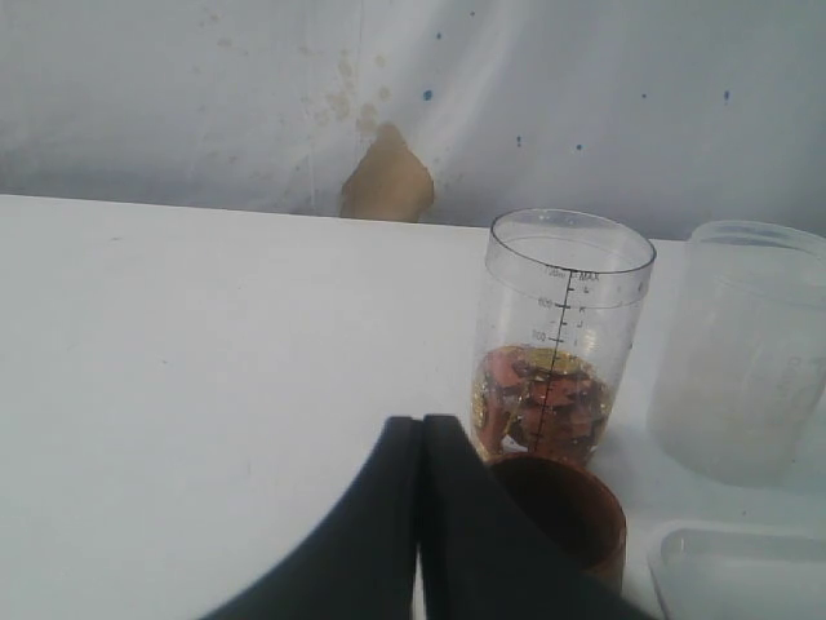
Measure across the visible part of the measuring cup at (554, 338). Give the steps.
Real size ≈ 8.1 cm
Edges: (478, 328), (630, 348)
Size in the image = √((630 - 478)² + (348 - 328)²) = 153 px
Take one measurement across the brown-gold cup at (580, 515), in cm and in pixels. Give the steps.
Real size ≈ 6.1 cm
Edges: (518, 454), (625, 560)
Size in the image = √((625 - 518)² + (560 - 454)²) = 151 px
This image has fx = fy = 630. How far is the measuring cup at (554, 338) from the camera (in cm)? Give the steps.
Depth = focal length × real size / size in the image = 630 × 8.1 / 153 = 33.4 cm
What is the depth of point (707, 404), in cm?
38.6
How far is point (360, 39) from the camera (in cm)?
69.2
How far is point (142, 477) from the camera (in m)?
0.364
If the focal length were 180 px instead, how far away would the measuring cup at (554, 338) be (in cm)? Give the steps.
Depth = focal length × real size / size in the image = 180 × 8.1 / 153 = 9.5 cm
